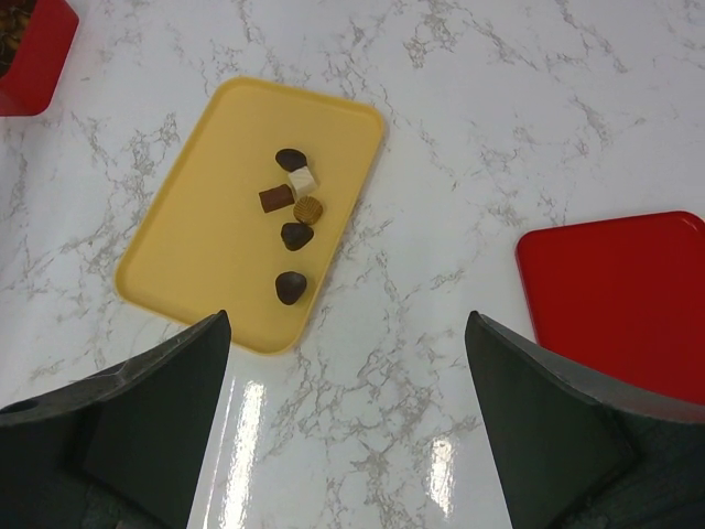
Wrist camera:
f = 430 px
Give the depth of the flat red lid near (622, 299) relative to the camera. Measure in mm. 404
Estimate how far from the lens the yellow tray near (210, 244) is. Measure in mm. 472
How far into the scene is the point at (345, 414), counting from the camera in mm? 402
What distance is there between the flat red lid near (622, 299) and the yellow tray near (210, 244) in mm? 421
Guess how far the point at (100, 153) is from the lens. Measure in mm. 534
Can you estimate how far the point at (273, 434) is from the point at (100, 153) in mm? 406
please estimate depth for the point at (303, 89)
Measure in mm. 524
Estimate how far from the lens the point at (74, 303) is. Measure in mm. 469
